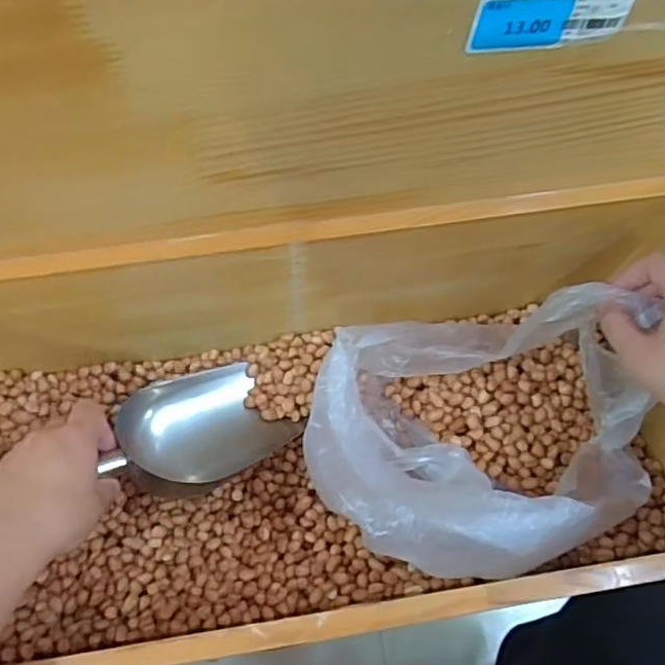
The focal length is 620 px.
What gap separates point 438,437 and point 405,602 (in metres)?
0.204

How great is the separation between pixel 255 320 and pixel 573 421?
0.286 m

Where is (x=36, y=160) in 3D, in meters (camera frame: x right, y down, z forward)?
(-0.168, -0.097, 0.356)

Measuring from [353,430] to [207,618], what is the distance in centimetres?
17.9

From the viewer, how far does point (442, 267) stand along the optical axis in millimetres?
536

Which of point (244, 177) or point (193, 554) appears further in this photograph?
point (193, 554)

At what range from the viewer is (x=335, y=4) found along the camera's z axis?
0.295 meters

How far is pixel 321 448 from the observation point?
0.445 metres

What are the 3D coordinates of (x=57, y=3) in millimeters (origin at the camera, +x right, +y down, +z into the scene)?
(-118, -141, 274)

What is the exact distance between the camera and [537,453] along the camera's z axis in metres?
0.509

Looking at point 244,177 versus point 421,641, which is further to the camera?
point 421,641

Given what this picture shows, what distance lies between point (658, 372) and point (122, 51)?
1.171 feet

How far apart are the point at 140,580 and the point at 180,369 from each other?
19.2 centimetres

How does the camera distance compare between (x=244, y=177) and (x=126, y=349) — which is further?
(x=126, y=349)

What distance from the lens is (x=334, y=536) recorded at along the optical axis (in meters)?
0.517

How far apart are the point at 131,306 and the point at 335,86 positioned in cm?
25.5

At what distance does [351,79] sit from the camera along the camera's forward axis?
33.5 centimetres

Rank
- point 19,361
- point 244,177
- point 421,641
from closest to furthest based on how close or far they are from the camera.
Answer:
point 244,177
point 19,361
point 421,641

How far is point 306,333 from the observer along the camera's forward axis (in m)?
0.576

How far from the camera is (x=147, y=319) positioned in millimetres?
521

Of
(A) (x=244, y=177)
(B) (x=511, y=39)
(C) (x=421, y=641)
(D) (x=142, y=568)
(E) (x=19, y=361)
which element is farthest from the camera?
(C) (x=421, y=641)

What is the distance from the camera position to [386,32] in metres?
0.312

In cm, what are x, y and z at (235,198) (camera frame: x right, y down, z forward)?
(-6.3, -8.6, 40.9)
